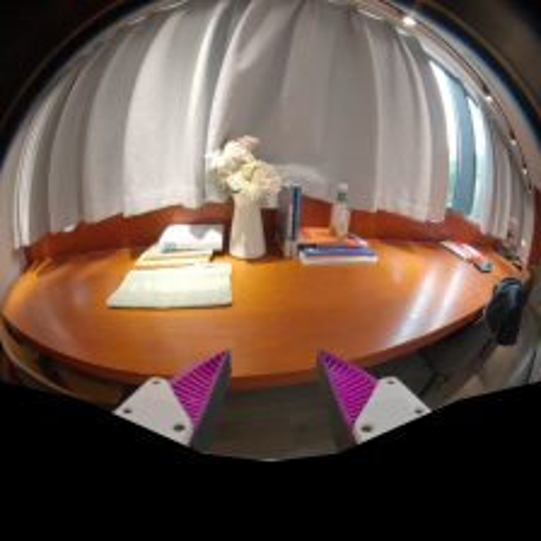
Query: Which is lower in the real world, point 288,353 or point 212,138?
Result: point 288,353
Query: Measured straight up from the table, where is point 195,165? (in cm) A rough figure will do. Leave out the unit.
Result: 31
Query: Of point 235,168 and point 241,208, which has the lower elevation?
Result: point 241,208
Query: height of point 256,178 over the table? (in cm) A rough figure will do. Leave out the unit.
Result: 27
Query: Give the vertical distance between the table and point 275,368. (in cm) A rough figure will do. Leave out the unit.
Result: 0
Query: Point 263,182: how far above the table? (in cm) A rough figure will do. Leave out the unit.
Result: 25
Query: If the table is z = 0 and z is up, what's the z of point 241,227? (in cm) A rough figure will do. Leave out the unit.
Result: 10
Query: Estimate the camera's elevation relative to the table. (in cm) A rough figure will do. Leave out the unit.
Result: 31
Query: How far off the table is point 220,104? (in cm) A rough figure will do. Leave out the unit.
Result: 51
